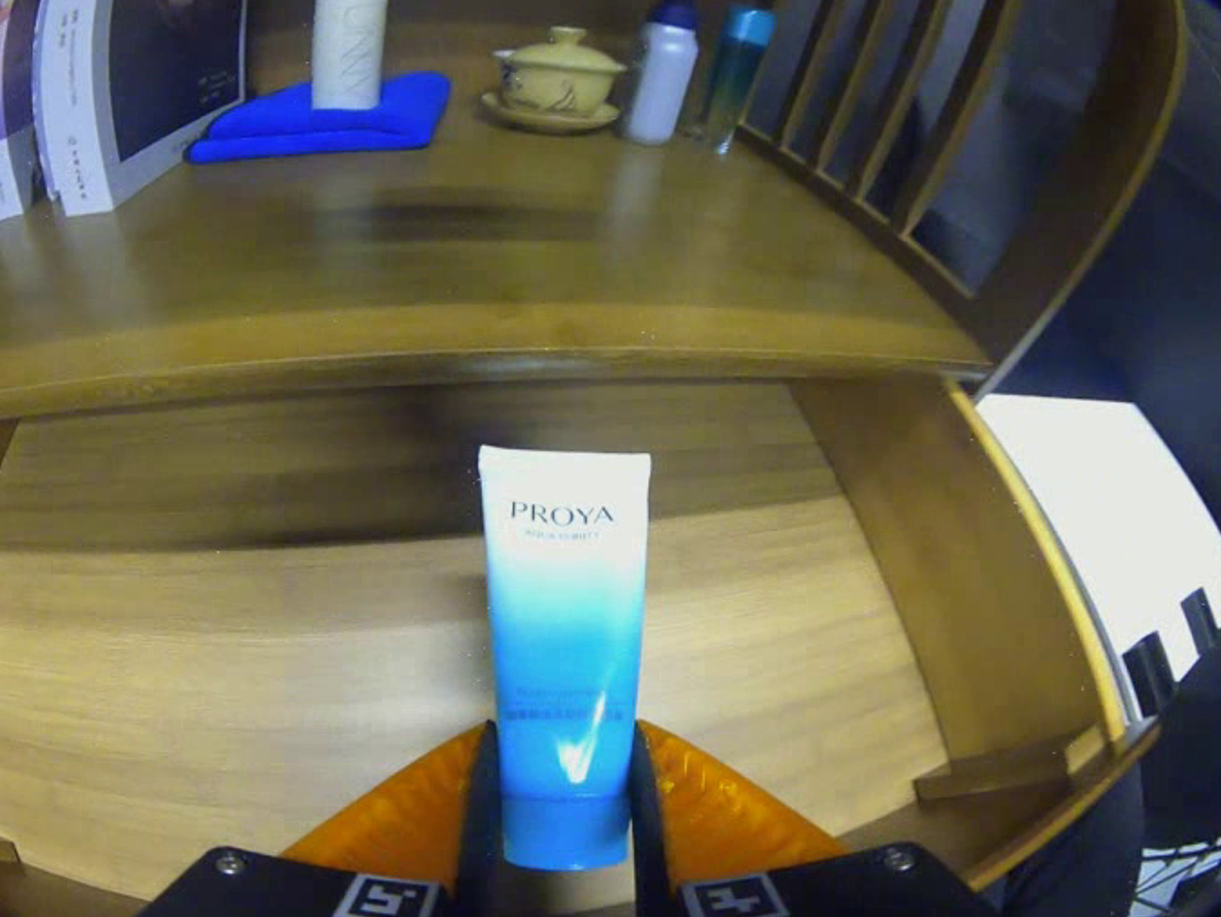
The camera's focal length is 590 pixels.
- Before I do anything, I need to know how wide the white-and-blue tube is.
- 0.03 metres
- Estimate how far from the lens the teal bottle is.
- 0.29 metres
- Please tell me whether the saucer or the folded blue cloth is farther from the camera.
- the saucer
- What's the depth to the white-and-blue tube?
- 0.12 metres
